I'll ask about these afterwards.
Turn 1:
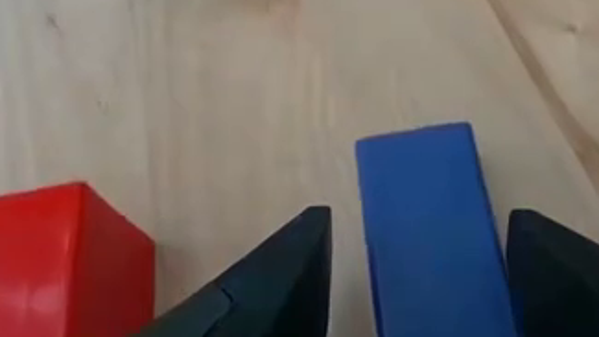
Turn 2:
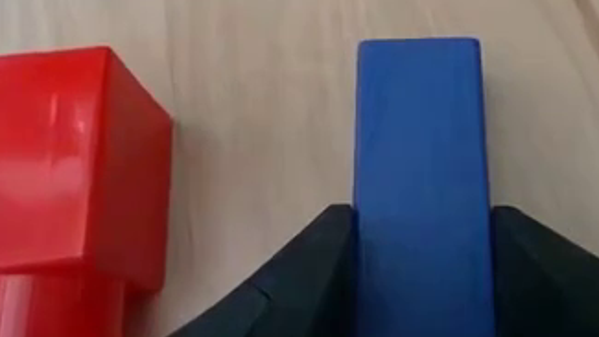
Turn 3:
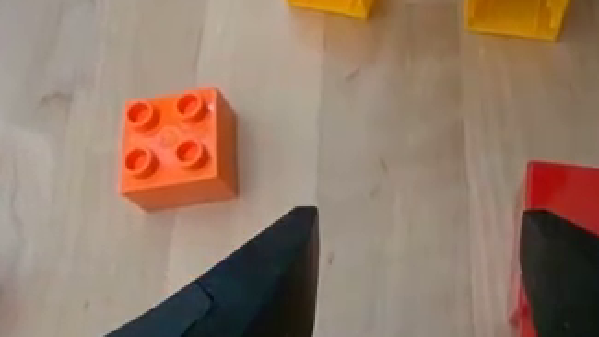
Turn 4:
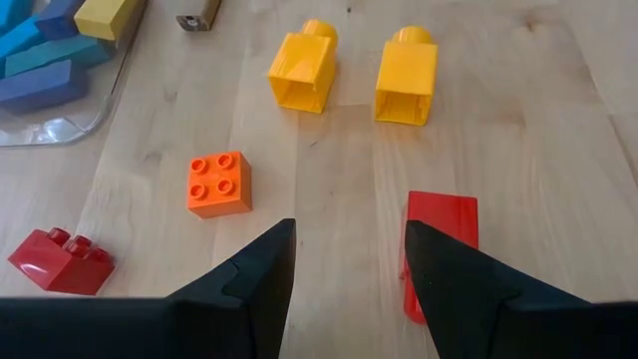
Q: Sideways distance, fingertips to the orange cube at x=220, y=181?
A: 0.067 m to the left or so.
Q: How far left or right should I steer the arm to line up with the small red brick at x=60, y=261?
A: 0.142 m to the left, approximately.
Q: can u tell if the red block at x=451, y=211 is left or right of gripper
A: That's right.
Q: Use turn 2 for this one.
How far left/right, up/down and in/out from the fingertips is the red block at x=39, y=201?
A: The fingertips need to go 0.061 m to the left, 0.015 m up and 0.013 m back.
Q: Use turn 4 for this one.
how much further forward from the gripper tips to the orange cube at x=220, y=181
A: Around 0.073 m forward.
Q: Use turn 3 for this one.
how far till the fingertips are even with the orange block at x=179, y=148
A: Approx. 0.072 m.
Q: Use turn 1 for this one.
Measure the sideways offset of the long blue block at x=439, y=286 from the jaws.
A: Something like 0.003 m to the right.
